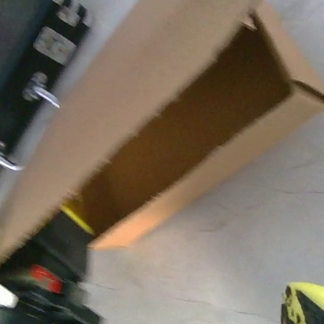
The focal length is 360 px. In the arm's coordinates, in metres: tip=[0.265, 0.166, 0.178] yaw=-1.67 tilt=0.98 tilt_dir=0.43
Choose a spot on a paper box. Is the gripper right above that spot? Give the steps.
Paper box: pixel (211, 168)
Going straight down, the gripper lands at: (305, 295)
Gap right in the image ≈ -0.034 m
Gap up in the image ≈ 0.078 m
Image right, in the arm's axes = (cos(yaw), sin(yaw)) = (cos(-1.67), sin(-1.67)) = (-0.099, -0.995)
Image up, in the arm's axes = (-sin(yaw), cos(yaw)) = (0.995, -0.099)
Move = gap right × image right + gap up × image up = -0.034 × (-0.099, -0.995) + 0.078 × (0.995, -0.099) = (0.081, 0.026) m
New position = tip + move = (0.265, 0.166) + (0.081, 0.026) = (0.346, 0.192) m
Length of the move = √(0.081² + 0.026²) = 0.085 m
Lined up (within 0.02 m)? 0.085 ≥ 0.02, so no
